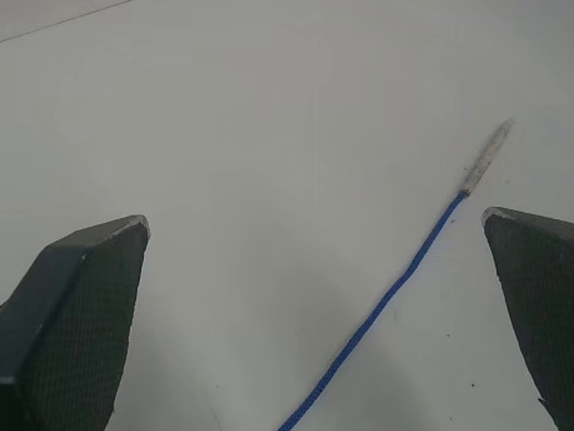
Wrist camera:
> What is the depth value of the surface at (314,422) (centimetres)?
14.4 cm.
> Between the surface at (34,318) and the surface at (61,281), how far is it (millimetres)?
7 mm.
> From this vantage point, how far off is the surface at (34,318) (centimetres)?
6.1 cm.
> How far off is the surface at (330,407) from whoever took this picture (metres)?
0.148 m.
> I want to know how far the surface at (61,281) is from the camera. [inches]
2.6 in.
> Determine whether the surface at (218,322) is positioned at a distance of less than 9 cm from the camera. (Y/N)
N.
